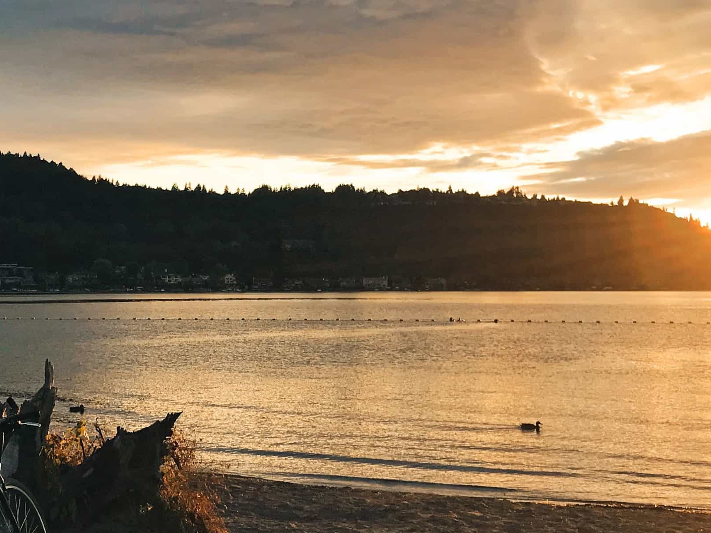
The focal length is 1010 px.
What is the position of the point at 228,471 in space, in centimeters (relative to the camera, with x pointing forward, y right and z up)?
(1893, -242, -388)

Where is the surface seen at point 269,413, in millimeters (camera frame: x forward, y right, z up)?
(30418, -2655, -4474)

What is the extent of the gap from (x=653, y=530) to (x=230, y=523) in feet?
17.7

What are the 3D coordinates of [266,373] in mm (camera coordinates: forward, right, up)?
(46985, -4246, -5016)

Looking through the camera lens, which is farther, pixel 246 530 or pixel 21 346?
pixel 21 346

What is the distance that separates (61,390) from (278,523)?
83.6 ft

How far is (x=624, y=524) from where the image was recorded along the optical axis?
13697mm

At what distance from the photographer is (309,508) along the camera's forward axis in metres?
14.2

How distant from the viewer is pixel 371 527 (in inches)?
508

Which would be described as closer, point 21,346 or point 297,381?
point 297,381

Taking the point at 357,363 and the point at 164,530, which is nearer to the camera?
the point at 164,530

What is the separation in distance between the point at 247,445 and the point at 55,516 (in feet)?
52.2

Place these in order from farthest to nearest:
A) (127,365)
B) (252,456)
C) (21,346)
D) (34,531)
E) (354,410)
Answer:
(21,346) → (127,365) → (354,410) → (252,456) → (34,531)

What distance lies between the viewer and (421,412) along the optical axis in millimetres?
31078

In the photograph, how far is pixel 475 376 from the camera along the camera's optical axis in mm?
46269

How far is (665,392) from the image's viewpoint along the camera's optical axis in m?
40.6

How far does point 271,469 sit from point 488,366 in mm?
33749

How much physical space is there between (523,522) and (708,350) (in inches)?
2530

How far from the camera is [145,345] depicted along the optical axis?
7079cm

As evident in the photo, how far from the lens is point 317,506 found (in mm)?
14419

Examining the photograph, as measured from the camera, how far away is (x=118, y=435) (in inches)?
319

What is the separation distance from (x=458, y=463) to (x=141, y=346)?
51.0 m

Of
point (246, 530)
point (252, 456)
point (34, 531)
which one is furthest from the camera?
point (252, 456)
